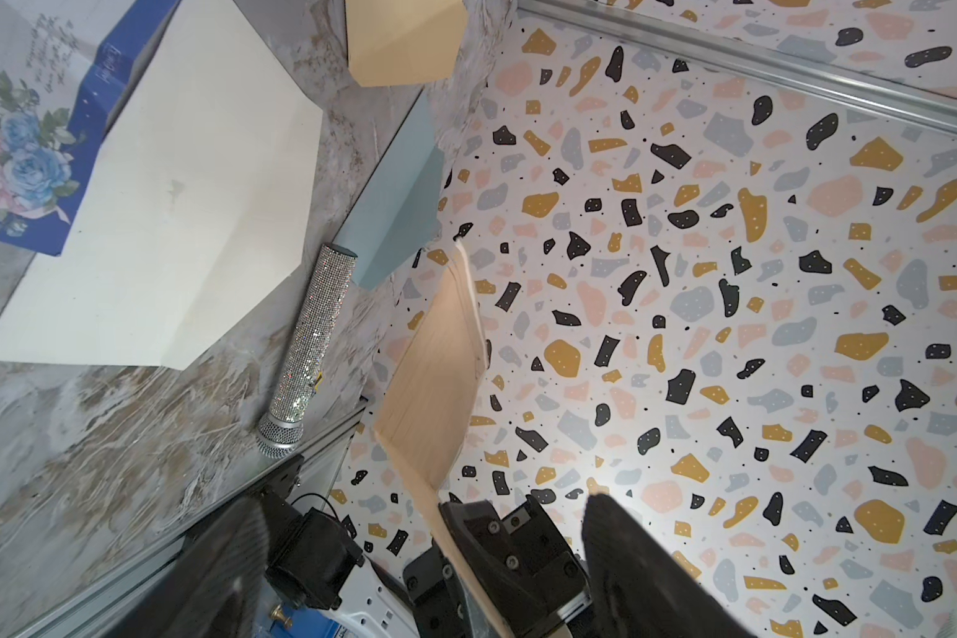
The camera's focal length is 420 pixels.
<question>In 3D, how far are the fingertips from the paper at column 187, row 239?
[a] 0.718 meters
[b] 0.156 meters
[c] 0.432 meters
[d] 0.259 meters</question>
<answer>[d]</answer>
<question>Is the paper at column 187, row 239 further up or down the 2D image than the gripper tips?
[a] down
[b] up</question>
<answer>[b]</answer>
